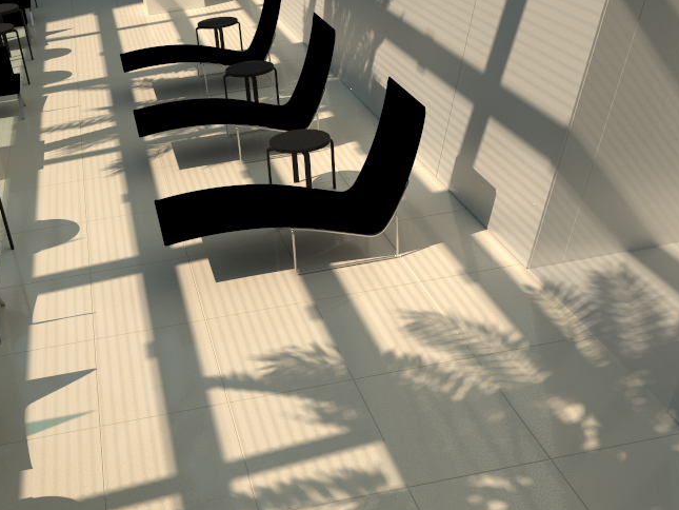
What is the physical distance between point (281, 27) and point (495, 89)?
7.65m

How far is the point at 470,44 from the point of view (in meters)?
8.41

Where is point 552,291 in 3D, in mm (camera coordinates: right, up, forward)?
(1524, -276, 6814)

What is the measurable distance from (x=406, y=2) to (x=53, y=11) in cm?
995

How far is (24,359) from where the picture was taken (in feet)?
20.9

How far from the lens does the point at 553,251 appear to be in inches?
281

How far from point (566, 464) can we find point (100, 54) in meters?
11.3

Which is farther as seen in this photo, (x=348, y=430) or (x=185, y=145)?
(x=185, y=145)

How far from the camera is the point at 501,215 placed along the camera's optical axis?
760 centimetres

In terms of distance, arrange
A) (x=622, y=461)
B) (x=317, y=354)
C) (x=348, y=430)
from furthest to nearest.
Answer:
1. (x=317, y=354)
2. (x=348, y=430)
3. (x=622, y=461)

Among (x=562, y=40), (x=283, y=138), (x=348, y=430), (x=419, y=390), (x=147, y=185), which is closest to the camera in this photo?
(x=348, y=430)

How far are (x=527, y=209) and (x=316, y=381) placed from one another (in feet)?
7.60

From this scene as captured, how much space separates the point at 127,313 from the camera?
6.90 meters

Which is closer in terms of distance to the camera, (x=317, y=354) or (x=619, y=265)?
(x=317, y=354)

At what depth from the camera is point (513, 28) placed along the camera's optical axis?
25.1 ft

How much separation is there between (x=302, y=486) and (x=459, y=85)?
4.68m

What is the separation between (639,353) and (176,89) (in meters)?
7.99

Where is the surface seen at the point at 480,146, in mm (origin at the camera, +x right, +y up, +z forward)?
(1163, 869, 8065)

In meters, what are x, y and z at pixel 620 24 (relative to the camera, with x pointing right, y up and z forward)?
(1.82, 1.46, 6.54)

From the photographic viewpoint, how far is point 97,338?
6.57 metres

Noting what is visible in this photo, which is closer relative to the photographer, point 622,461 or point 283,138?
point 622,461

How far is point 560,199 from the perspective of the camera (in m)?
6.97

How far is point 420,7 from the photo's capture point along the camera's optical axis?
377 inches
